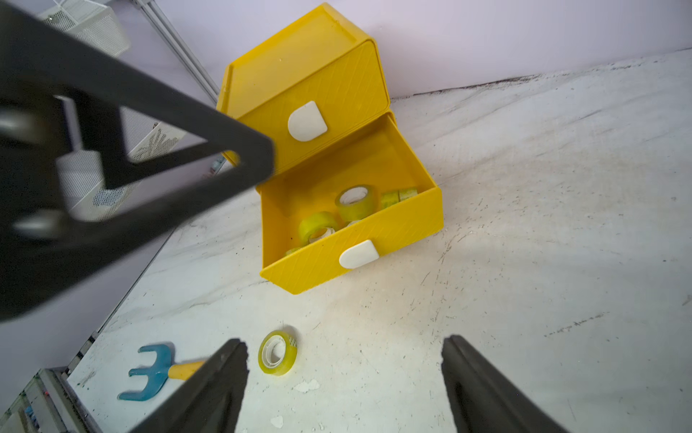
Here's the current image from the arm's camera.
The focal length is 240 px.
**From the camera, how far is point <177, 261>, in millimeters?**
538

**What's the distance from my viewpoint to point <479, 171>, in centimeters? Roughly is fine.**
37

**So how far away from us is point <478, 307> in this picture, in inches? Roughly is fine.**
11

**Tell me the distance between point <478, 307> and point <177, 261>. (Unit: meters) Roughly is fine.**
0.58

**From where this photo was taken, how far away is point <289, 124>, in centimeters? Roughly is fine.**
25

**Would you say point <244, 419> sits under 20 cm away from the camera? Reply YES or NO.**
NO.

